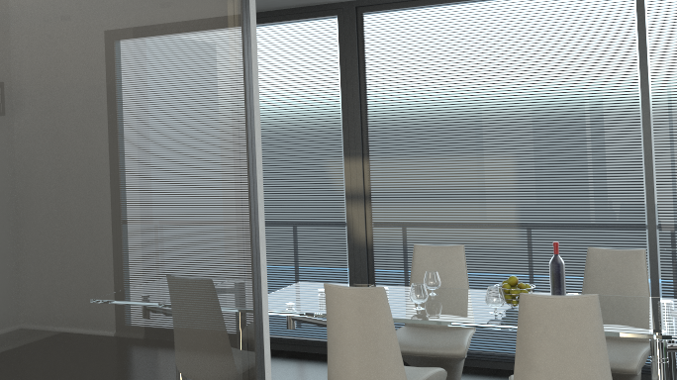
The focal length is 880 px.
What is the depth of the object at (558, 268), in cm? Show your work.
Endpoints: (555, 241), (558, 295)
Actual span ≈ 28.8 cm
Apparent span = sqrt((558 - 555)^2 + (295 - 241)^2) = 54 px
Distance = focal length * actual span / apparent span = 880 * 28.8 / 54 = 469.3 cm
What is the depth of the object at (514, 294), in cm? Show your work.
Endpoints: (498, 285), (533, 288)
Actual span ≈ 18.3 cm
Apparent span = sqrt((533 - 498)^2 + (288 - 285)^2) = 35 px
Distance = focal length * actual span / apparent span = 880 * 18.3 / 35 = 460.1 cm
